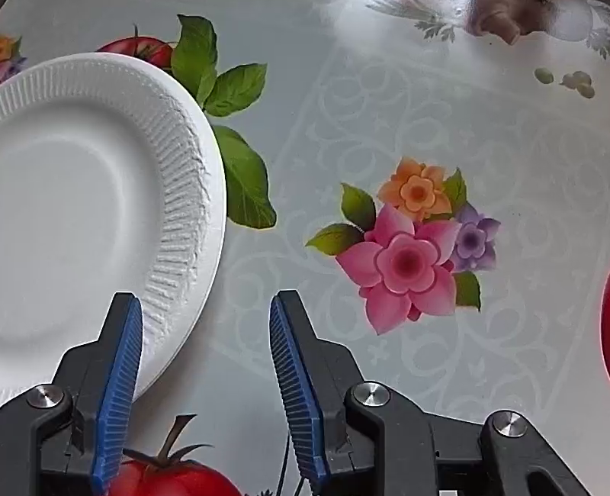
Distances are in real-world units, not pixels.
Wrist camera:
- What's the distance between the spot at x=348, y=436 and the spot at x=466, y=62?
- Around 144 mm, point to point.
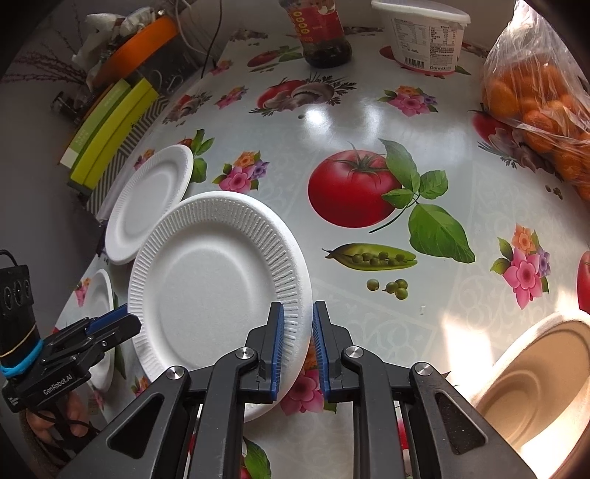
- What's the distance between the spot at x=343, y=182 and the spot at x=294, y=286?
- Around 86 mm, point to point.
